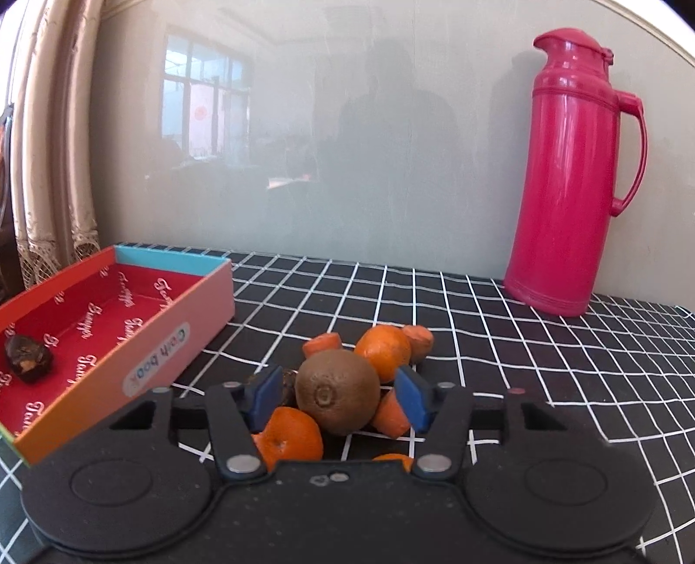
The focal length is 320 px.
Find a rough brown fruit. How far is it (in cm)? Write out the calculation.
Location: (421, 337)
Edges: (415, 325), (424, 359)
Apparent size = √((424 - 415)² + (359 - 325)²) = 35 px
Real size ≈ 2.7 cm
Distance = focal length · real size / apparent size = 320 · 2.7 / 35 = 24.7 cm
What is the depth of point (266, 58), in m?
0.38
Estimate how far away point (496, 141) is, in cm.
37.2
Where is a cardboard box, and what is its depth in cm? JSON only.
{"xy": [121, 320], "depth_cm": 26.0}
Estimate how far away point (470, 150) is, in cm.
38.5
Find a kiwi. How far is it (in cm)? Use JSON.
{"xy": [336, 384], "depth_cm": 15.4}
